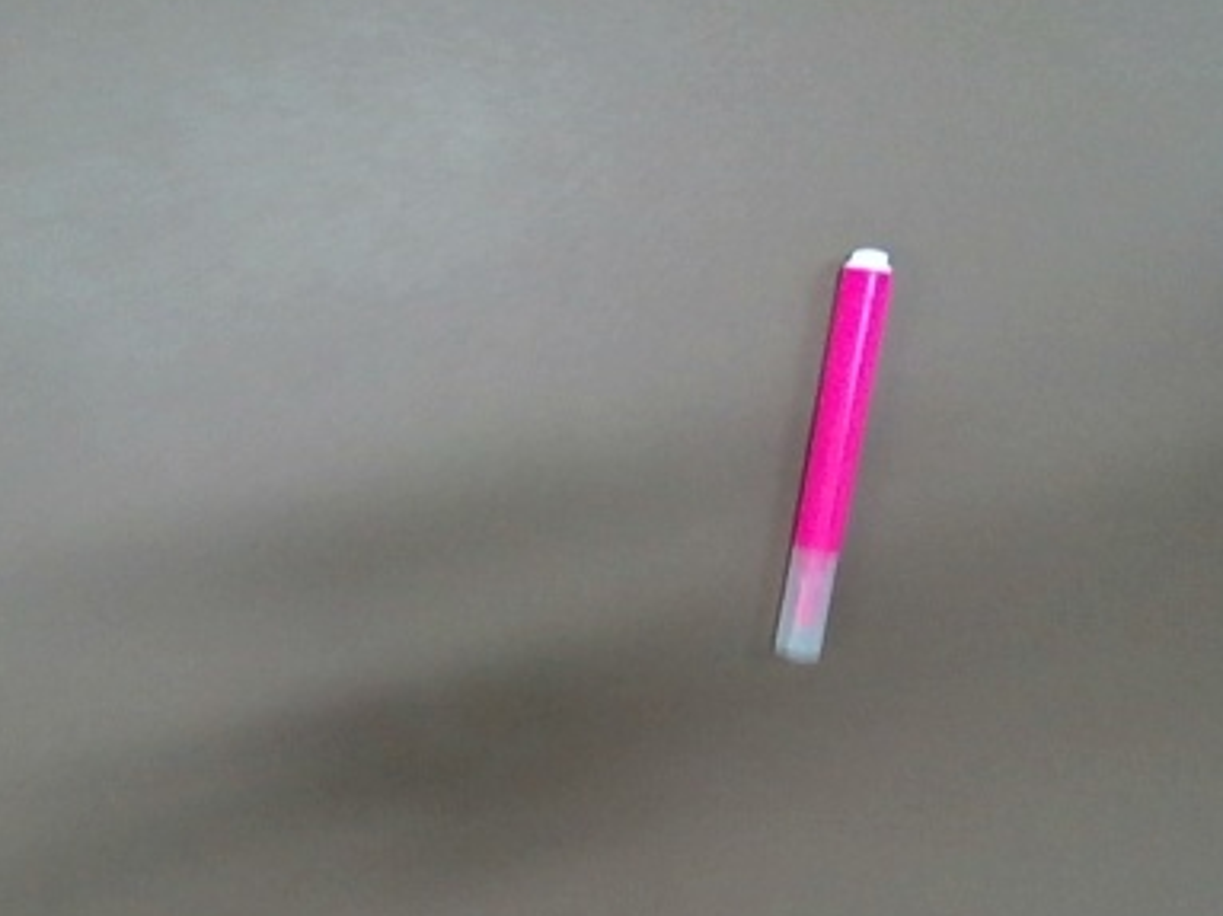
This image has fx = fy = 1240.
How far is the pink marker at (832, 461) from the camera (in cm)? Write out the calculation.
Actual size: about 13.5 cm
Opposite edges: (797, 658), (871, 250)
Size in the image = sqrt((871 - 797)^2 + (658 - 250)^2) = 415 px
Depth = focal length * actual size / size in the image = 1240 * 13.5 / 415 = 40.3 cm
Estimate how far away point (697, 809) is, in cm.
42.4
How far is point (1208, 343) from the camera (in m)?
0.410
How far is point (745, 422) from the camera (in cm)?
40.1
